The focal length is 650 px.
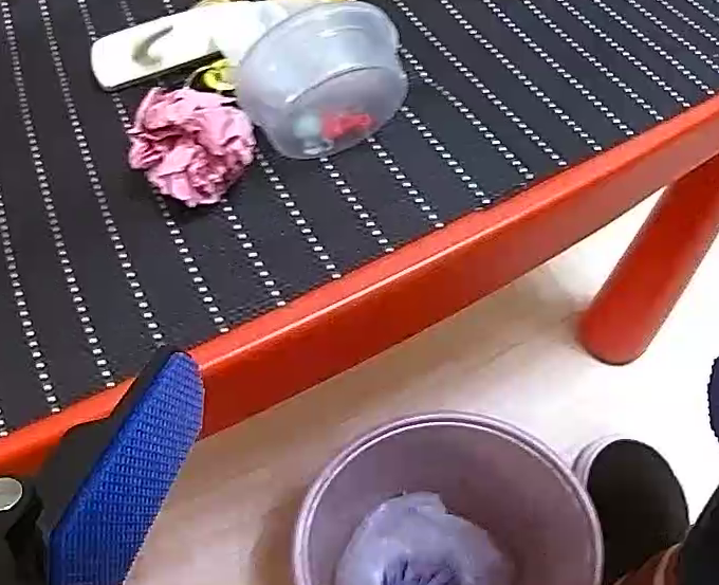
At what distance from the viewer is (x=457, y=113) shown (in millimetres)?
247

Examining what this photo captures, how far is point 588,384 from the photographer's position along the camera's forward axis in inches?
27.45

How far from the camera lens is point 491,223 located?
222 millimetres

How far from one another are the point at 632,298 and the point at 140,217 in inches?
20.86

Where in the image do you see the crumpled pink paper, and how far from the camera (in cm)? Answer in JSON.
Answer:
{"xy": [190, 144], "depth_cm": 20.2}

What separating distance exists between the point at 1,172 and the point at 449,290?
18.1 centimetres

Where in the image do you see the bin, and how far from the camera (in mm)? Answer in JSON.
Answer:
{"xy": [448, 553], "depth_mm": 572}

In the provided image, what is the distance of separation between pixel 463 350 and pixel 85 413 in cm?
57.1

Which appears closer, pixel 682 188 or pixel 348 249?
pixel 348 249

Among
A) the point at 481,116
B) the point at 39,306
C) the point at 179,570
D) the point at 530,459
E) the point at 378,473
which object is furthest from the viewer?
the point at 179,570

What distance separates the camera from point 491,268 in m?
0.24

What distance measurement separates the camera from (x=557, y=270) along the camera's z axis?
0.77m

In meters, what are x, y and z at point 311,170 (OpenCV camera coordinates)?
(-0.018, -0.043, 0.232)

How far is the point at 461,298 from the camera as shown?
24.2cm

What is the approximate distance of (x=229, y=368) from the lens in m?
0.20

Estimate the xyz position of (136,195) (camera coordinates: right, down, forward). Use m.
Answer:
(-0.081, -0.032, 0.224)

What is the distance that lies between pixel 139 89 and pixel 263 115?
8.6 cm

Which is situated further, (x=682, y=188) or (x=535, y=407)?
(x=535, y=407)

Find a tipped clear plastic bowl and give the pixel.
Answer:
(321, 77)

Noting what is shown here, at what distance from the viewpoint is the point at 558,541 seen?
1.546 feet
